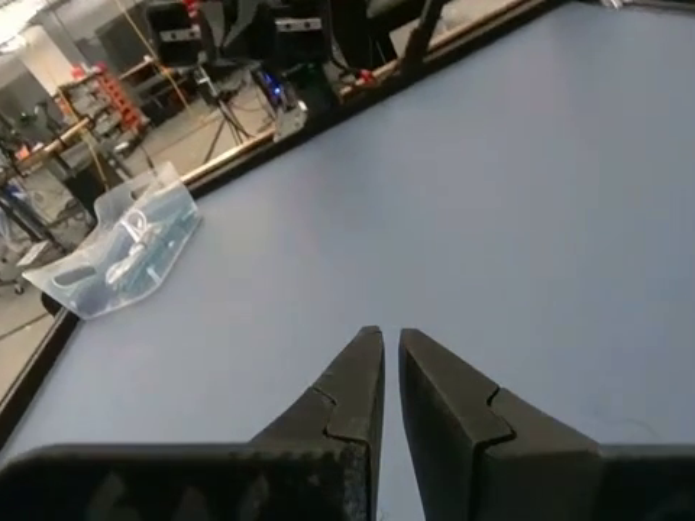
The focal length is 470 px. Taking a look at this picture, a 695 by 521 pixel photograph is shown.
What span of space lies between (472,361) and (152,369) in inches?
11.41

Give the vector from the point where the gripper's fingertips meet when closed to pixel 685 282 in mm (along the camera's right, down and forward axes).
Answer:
(165, -8, 131)

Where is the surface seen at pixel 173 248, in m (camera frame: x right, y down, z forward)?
(-0.219, -0.015, 0.590)

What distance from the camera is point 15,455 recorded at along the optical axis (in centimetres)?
41.6

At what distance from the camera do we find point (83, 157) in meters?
3.481

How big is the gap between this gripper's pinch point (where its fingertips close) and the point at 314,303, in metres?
0.275

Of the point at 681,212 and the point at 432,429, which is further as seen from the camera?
the point at 681,212

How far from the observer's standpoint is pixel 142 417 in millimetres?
368

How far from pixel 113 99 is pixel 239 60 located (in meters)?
3.985

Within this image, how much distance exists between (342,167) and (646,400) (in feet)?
1.384

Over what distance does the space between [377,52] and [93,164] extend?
3.109m

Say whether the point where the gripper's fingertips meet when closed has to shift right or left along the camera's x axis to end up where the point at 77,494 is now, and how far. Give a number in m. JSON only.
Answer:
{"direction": "left", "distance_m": 0.031}

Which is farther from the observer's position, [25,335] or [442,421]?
[25,335]

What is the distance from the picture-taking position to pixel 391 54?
1079 millimetres

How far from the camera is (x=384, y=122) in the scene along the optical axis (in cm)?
60.8

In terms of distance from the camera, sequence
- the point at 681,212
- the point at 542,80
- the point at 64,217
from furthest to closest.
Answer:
1. the point at 64,217
2. the point at 542,80
3. the point at 681,212

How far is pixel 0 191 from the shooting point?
3.343 metres

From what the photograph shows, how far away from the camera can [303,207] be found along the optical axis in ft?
1.730

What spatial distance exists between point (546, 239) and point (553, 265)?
0.028 metres

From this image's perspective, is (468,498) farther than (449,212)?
No

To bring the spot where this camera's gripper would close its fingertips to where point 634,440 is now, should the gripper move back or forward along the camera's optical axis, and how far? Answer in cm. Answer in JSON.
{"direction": "forward", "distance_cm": 8.9}

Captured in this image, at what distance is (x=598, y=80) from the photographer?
0.442m

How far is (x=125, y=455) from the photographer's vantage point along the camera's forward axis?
0.034m

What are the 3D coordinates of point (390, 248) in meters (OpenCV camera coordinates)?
(0.035, -0.010, 0.389)

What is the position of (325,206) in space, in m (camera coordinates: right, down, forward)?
(-0.024, -0.058, 0.507)

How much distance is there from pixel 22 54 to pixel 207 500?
471.1cm

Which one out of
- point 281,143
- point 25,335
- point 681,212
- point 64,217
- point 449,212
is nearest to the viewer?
point 681,212
